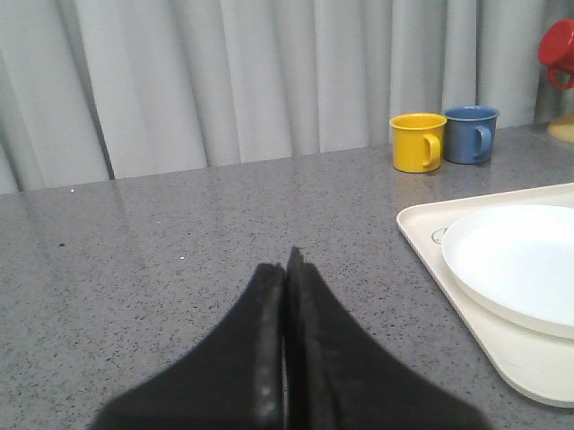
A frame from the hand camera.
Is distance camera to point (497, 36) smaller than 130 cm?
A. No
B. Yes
B
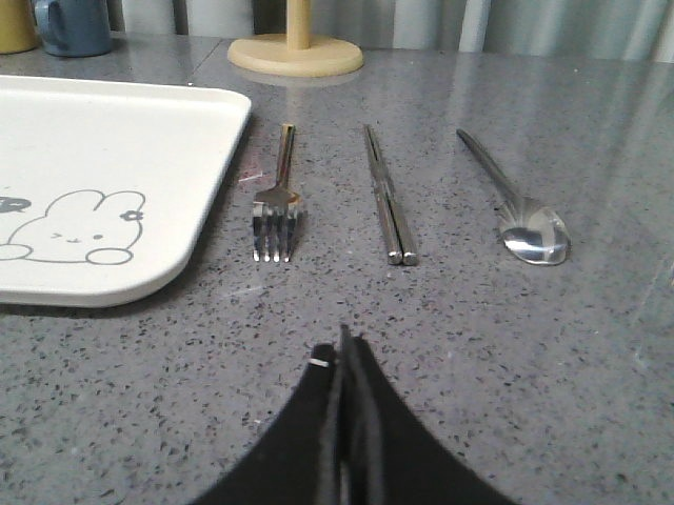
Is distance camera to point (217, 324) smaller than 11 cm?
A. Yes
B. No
B
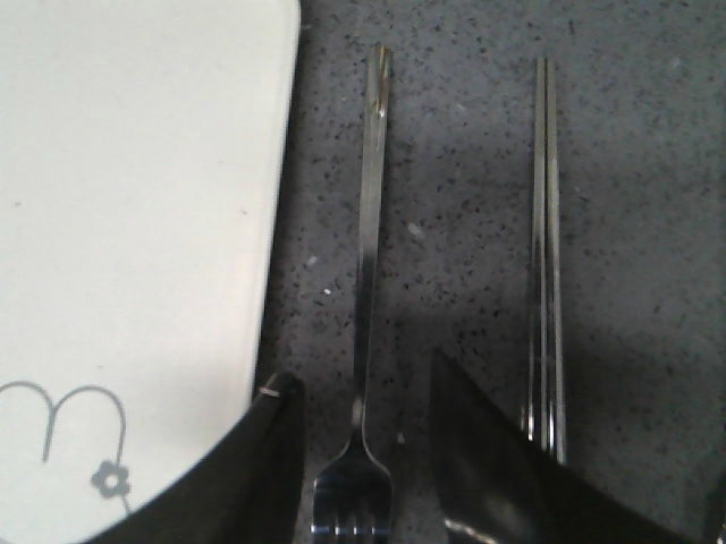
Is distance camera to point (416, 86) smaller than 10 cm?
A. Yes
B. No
B
